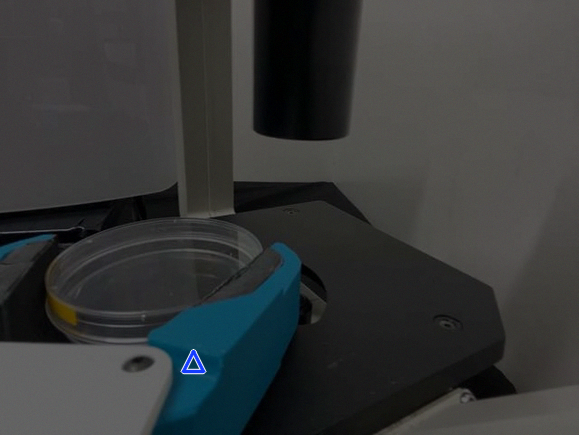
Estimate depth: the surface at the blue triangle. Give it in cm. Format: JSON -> {"value_cm": 7.1}
